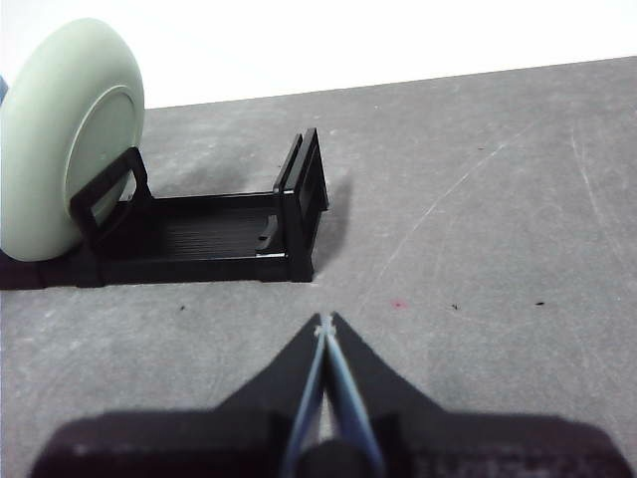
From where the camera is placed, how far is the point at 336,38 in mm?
720

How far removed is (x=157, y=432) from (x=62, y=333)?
1.070ft

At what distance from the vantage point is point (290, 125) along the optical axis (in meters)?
0.64

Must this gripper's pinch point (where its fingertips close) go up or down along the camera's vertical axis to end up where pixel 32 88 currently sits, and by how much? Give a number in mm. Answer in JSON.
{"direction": "up", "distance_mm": 117}

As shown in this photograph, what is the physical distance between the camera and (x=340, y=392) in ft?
0.32

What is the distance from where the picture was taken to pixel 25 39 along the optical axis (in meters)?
0.76

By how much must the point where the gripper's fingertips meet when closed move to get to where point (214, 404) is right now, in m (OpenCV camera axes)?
(-0.064, 0.070, 0.125)

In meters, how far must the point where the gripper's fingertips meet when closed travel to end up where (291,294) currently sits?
0.20

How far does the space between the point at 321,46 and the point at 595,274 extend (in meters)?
0.57

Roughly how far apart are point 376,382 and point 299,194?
0.24 meters

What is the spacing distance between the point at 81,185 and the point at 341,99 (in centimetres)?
45.6

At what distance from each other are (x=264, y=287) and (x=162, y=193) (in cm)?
23.1

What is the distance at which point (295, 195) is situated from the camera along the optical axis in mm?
305

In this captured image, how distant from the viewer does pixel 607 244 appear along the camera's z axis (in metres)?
0.33

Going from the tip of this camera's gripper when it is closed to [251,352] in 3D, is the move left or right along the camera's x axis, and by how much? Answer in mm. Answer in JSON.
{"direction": "left", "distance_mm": 48}

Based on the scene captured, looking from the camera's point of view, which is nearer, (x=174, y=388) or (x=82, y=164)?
(x=174, y=388)

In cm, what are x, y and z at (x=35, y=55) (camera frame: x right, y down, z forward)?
(-18.0, -11.3, 27.8)

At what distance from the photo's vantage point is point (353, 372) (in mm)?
93

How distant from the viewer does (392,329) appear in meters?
0.29

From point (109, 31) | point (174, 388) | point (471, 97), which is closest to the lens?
point (174, 388)

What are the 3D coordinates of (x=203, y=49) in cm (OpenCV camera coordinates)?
(-20.4, -31.2, 74.8)

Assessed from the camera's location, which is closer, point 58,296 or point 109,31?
point 109,31

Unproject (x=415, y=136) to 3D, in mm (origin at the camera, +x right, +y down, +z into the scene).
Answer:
(108, -121, 542)

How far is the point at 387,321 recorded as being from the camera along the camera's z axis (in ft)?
0.97

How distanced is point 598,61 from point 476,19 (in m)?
0.20

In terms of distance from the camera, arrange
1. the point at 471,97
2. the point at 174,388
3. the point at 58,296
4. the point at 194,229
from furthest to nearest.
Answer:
the point at 471,97
the point at 194,229
the point at 58,296
the point at 174,388
